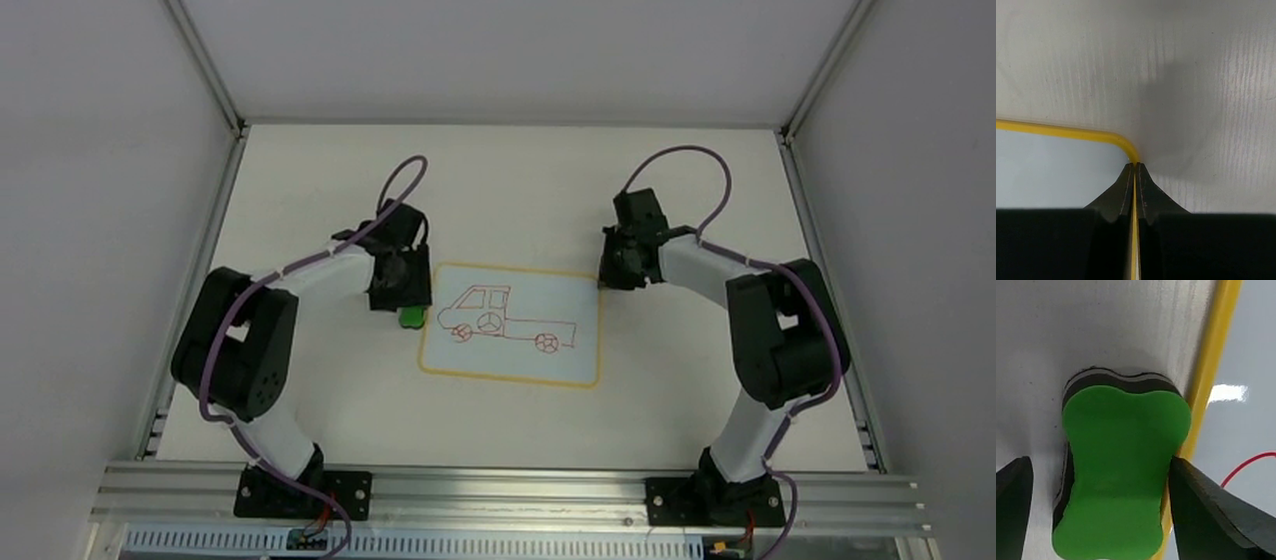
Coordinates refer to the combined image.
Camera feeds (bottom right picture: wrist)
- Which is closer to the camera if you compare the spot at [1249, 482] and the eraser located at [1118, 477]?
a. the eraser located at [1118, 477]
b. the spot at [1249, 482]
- a
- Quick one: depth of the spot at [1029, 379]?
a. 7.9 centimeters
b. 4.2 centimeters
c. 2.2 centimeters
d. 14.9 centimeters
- d
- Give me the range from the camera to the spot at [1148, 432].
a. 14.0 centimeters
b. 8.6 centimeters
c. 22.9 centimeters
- a
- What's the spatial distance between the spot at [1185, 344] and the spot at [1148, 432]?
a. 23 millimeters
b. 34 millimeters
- b
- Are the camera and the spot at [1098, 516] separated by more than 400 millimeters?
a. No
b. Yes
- a
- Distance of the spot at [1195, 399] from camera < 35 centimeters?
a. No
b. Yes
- b
